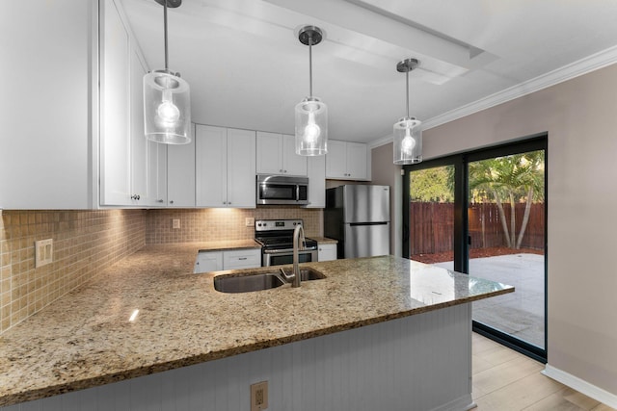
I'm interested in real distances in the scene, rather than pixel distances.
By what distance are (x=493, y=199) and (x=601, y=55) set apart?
4.48 feet

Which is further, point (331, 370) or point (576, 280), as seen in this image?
point (576, 280)

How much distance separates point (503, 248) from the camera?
2.65 m

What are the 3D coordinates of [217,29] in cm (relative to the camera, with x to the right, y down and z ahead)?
(-53, -103, 151)

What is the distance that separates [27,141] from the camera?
802 mm

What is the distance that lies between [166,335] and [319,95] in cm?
219

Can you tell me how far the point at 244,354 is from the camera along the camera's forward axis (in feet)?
3.70

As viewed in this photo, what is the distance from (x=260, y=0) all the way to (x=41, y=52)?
91cm

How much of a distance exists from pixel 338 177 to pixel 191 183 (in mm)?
2105

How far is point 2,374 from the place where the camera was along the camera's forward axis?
69 centimetres

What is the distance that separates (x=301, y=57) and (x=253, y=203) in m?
2.10

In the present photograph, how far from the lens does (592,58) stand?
5.90 ft

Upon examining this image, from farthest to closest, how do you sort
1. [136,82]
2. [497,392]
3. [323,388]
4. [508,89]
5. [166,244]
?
[166,244] → [508,89] → [497,392] → [136,82] → [323,388]

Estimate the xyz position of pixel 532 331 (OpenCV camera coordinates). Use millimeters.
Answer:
(2099, 1183, 2414)

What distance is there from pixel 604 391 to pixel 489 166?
194 centimetres

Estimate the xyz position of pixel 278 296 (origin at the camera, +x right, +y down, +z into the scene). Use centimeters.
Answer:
(-15, 46, 130)

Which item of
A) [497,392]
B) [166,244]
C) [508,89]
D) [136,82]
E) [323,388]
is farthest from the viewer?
[166,244]

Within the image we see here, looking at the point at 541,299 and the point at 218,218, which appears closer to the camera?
the point at 541,299

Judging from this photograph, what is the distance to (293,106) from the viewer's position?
2.70 m

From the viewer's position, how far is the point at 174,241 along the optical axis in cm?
339

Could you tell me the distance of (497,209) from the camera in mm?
2689

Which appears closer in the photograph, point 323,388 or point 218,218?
point 323,388

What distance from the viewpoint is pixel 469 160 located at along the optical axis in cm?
287
